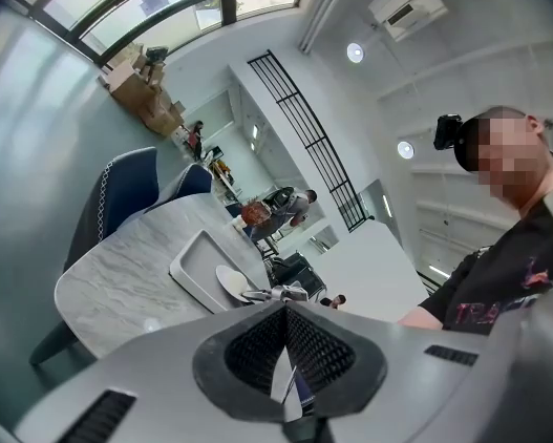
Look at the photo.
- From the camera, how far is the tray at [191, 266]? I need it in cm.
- That's 38 centimetres.
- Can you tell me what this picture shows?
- A tilted wide-angle view from a gripper shows a marble-look table with a tray on it, dark chairs, and people in a bright white room with a high ceiling.
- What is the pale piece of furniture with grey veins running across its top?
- It is a table with a marble-look top.
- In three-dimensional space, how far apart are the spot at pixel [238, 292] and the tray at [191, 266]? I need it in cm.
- About 17 centimetres, straight-line.
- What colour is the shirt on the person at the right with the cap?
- Mostly black
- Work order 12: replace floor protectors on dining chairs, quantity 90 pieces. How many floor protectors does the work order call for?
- 90 pieces
